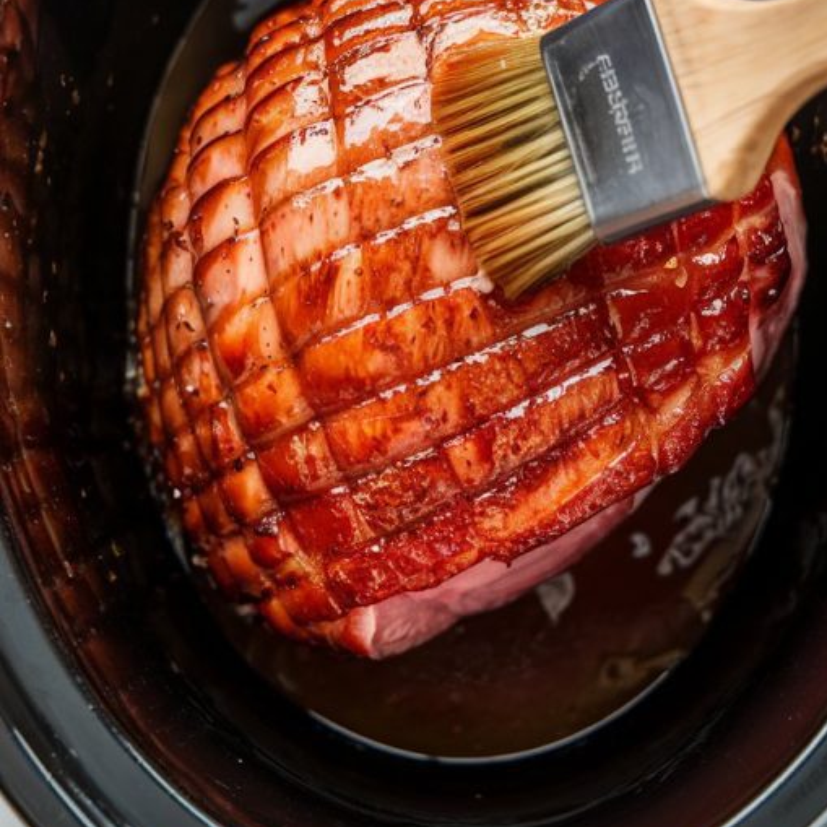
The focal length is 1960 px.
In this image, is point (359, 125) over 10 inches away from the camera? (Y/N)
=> Y
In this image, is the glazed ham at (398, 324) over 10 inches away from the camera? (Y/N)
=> Y
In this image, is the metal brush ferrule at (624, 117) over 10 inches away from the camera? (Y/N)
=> Y
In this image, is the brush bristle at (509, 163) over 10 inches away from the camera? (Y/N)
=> Y
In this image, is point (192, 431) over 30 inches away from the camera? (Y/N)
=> N
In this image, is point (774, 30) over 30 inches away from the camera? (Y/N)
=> N
